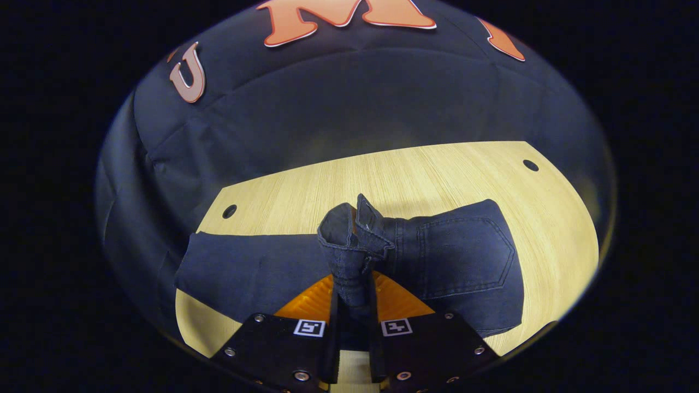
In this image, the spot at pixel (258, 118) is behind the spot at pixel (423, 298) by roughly 23.5 centimetres.
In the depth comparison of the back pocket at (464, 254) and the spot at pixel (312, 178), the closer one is the back pocket at (464, 254).
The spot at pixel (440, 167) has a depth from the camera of 36.0 centimetres.
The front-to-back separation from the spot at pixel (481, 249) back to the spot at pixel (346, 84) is 14.4 centimetres.
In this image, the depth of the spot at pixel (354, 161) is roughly 45.8 centimetres.
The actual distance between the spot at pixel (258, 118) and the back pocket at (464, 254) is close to 54.7 centimetres.
